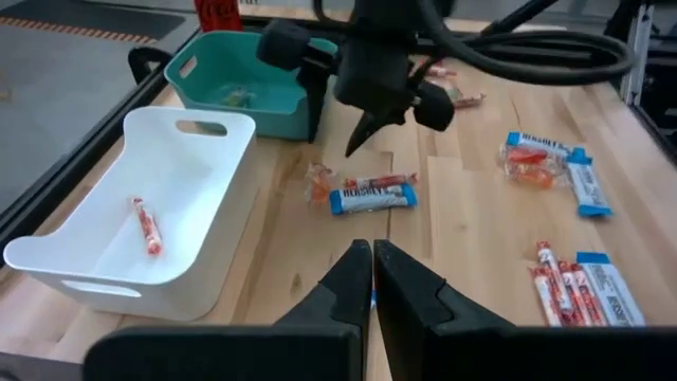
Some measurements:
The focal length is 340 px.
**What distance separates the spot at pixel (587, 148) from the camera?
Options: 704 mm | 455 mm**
455 mm

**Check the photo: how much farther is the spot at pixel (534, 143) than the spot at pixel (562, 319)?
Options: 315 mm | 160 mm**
160 mm

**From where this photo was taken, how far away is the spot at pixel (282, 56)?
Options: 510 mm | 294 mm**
294 mm

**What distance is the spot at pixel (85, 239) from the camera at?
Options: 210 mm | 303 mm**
303 mm

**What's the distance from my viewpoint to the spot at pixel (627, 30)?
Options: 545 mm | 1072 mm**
545 mm

